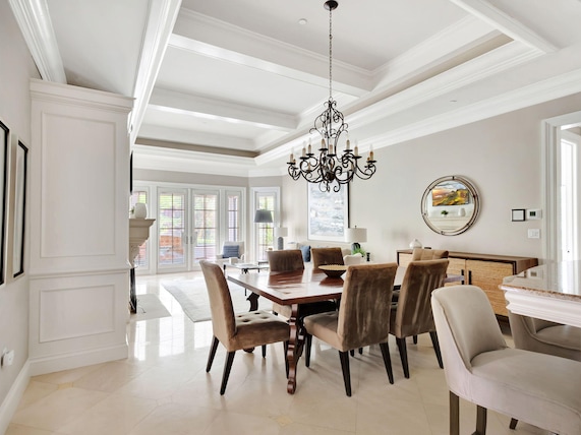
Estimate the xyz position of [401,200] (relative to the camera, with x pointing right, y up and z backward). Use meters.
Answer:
(1.73, 0.26, -5.45)

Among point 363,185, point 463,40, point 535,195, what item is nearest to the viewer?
point 463,40

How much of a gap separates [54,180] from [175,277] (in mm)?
4988

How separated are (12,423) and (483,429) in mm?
2715

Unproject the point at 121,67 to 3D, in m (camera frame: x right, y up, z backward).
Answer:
(-1.43, 1.27, -2.92)

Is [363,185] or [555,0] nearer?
[555,0]

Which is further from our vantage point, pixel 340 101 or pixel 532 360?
pixel 340 101

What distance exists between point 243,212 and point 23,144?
659 centimetres

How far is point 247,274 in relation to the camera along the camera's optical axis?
3317 millimetres

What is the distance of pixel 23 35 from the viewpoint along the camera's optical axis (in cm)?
231

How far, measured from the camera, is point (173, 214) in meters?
8.20

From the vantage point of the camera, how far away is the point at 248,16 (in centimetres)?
303

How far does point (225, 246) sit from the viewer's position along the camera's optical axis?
8.02m

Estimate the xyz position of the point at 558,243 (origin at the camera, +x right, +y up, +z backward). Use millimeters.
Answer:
(2860, -277, -3762)

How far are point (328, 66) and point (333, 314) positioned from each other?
264 centimetres

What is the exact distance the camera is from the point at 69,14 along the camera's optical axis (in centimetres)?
226

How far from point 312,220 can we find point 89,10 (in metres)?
5.80

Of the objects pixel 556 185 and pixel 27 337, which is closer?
pixel 27 337

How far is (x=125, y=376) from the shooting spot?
2.71m

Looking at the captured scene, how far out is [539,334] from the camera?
209cm

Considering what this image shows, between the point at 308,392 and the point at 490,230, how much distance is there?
3.12 metres

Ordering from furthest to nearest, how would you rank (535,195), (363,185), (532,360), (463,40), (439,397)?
(363,185)
(535,195)
(463,40)
(439,397)
(532,360)

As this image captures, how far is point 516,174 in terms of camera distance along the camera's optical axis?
4036 mm
